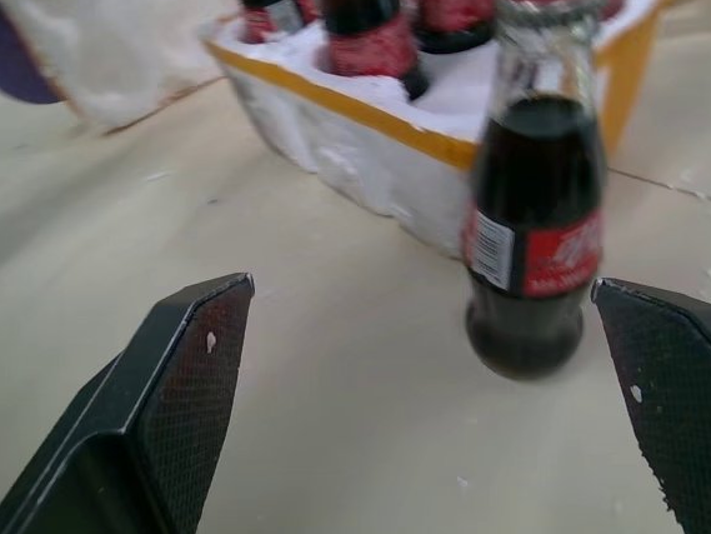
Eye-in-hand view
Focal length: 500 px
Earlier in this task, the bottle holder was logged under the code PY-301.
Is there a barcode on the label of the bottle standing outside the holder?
Yes, there is.
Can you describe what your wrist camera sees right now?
A glass bottle of dark liquid stands on a pale surface between your two gripper fingers, nearer the right one. Behind it is a rough white holder with a yellow-orange rim, with more bottles sitting in it. Another white object with a brownish edge and part of something purple are at the upper left.
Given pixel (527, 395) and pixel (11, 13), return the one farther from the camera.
Pixel (11, 13).
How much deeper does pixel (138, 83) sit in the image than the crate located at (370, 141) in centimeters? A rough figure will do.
22 cm.
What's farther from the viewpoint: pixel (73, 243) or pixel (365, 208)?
Pixel (73, 243).
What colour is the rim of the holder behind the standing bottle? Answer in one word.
Yellow
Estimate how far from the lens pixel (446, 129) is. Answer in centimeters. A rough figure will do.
21 cm.
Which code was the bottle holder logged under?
The bottle holder was logged under the code PY-301.
